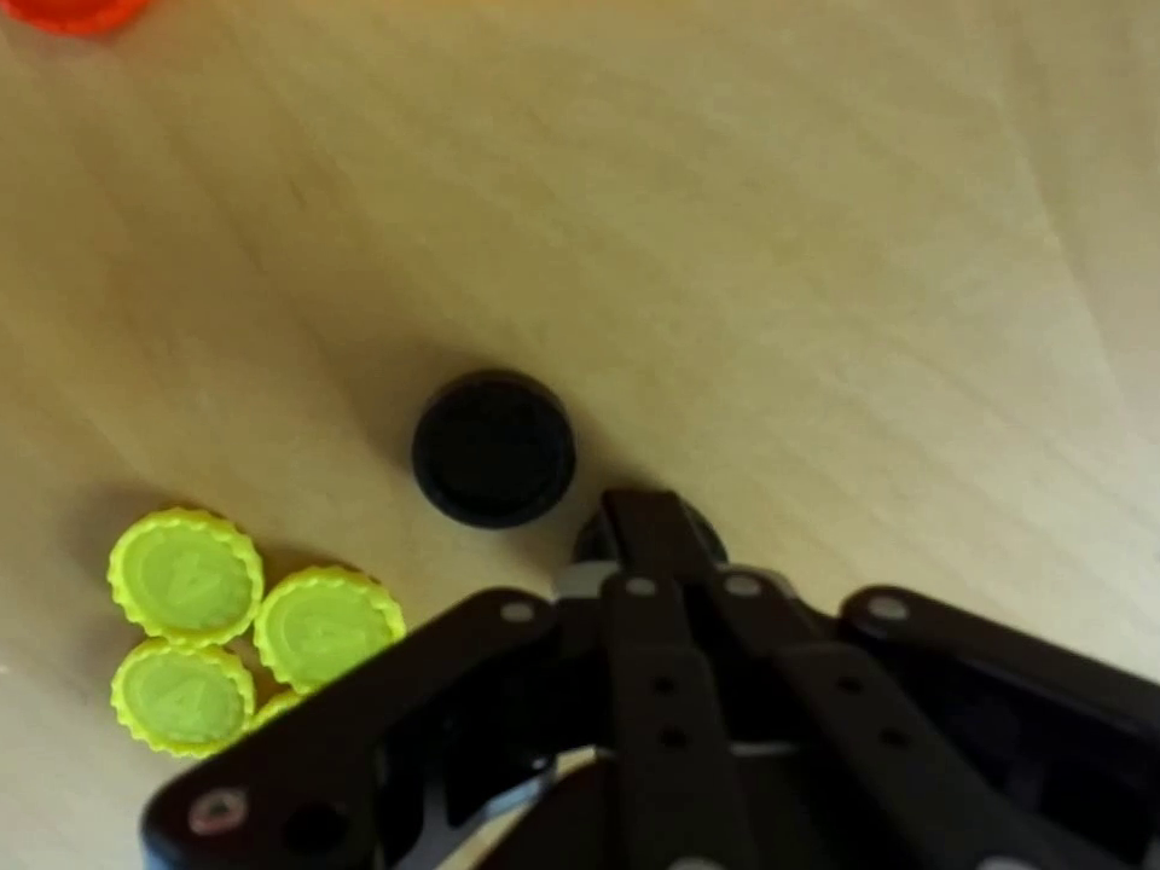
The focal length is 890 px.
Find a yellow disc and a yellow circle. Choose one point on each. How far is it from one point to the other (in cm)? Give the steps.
Yellow disc: at (187, 581), depth: about 18.4 cm
Yellow circle: at (328, 624), depth: about 18.7 cm
Difference across the image: about 3.0 cm
Depth difference = 18.7 - 18.4 = 0.3 cm
Total distance = sqrt(difference across the image^2 + depth difference^2) = sqrt(3.0^2 + 0.3^2) = 3.0 cm
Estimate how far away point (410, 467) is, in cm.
17.6
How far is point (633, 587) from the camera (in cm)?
12.7
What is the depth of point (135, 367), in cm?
17.0
